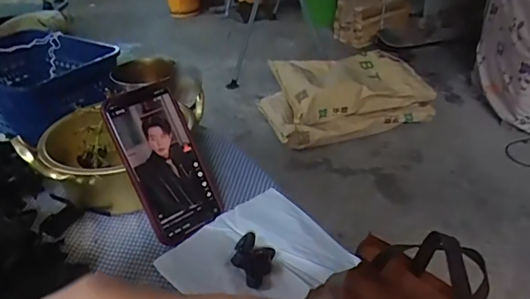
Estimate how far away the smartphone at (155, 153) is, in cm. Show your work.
Edges: (124, 91), (191, 235)
True span across the line of sight ≈ 16.4 cm
Span in the image = sqrt((191 - 124)^2 + (235 - 91)^2) = 159 px
Focal length ≈ 460 px
Distance from the camera = focal length * true span / span in the image = 460 * 16.4 / 159 = 47.4 cm
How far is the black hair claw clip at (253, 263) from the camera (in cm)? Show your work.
Edges: (235, 245), (270, 272)
True span across the line of sight ≈ 4.2 cm
Span in the image = sqrt((270 - 235)^2 + (272 - 245)^2) = 44 px
Distance from the camera = focal length * true span / span in the image = 460 * 4.2 / 44 = 43.9 cm
